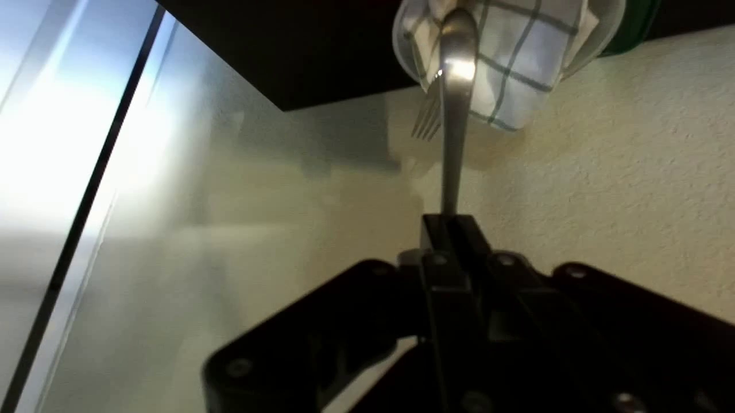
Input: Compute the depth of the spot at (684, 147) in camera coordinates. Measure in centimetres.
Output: 37.9 cm
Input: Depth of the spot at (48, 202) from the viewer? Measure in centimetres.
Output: 76.7 cm
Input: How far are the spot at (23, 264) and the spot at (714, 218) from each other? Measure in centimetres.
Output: 96.4 cm
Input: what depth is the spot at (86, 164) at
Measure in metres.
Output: 0.817 m
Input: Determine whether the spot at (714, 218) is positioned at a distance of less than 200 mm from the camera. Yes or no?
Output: no
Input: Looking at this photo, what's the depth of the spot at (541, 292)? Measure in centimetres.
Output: 10.9 cm
